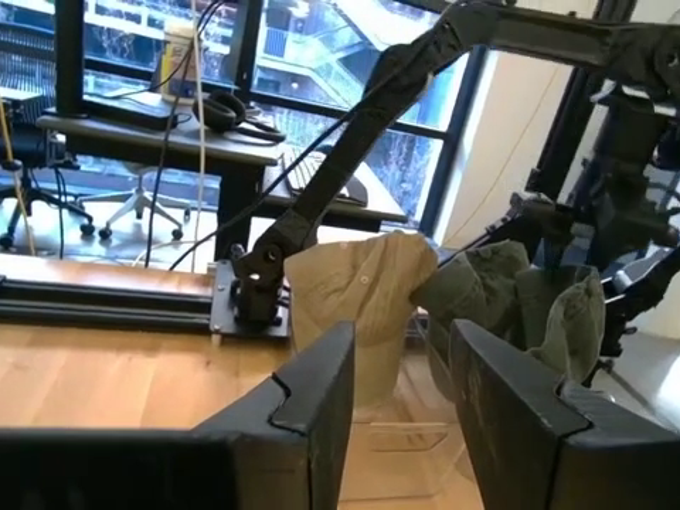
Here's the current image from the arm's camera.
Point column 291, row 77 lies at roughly 315 centimetres from the camera.
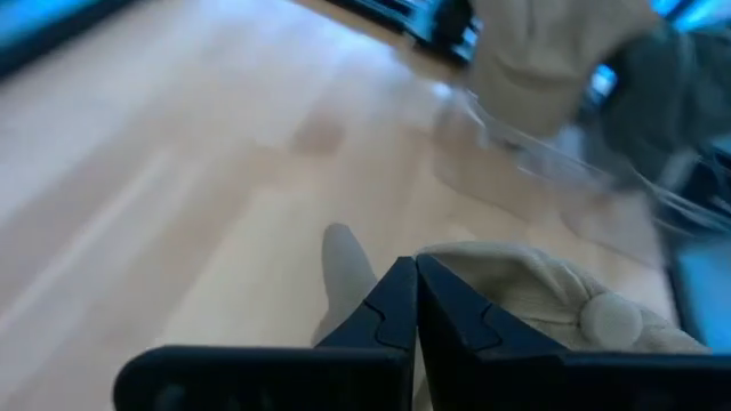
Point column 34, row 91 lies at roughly 33 centimetres from the camera.
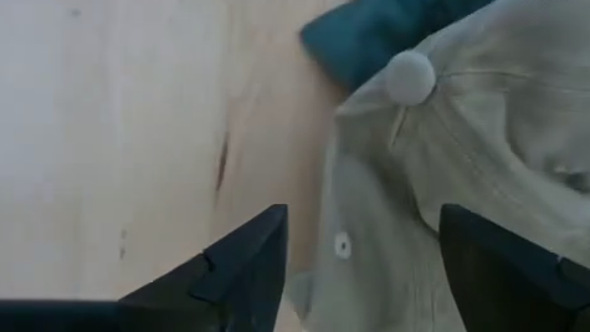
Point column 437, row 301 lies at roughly 15 centimetres from the camera.
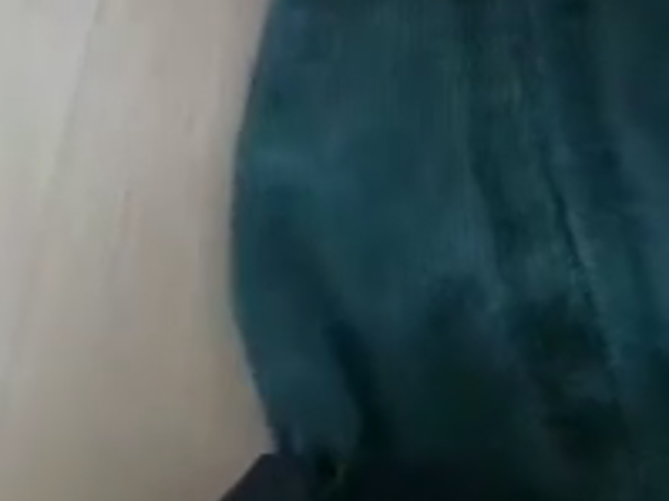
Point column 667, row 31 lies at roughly 10 centimetres from the camera.
